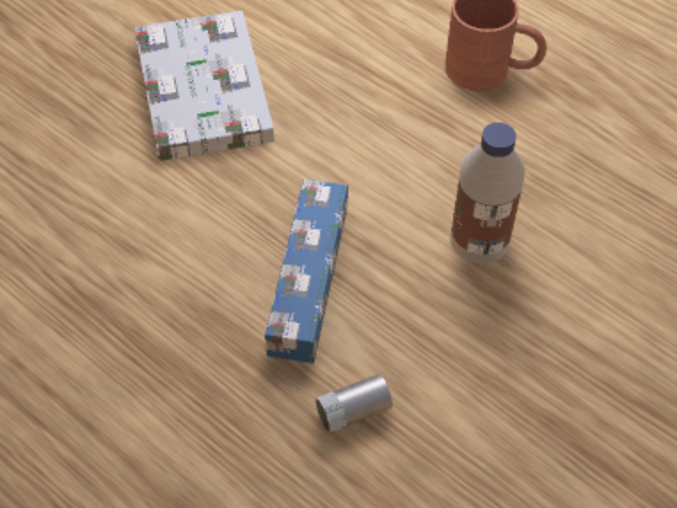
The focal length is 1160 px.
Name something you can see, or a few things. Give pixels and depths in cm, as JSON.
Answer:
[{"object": "box", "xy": [306, 272], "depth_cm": 108.1}, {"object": "bottle", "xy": [487, 196], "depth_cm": 105.2}, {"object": "battery", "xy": [354, 402], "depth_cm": 100.8}]

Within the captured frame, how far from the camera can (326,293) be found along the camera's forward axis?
3.552 feet

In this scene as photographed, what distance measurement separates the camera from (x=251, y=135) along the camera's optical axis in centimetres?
120.9

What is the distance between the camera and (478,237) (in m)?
1.10

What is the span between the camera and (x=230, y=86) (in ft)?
4.07

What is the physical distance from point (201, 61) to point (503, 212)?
1.294ft

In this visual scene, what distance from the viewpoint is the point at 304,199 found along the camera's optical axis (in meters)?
1.13

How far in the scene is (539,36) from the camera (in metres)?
1.22

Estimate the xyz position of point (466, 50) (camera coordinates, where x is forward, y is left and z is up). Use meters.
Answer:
(1.229, -0.135, 0.214)

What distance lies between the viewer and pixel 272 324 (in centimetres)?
104.7

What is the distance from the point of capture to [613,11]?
1.35 meters

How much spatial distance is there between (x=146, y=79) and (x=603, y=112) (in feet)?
1.61

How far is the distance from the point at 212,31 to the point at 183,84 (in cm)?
8.5

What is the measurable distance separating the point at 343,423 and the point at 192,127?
37.7 centimetres

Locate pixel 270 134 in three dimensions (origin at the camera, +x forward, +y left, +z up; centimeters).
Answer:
(121.4, 7.1, 12.5)
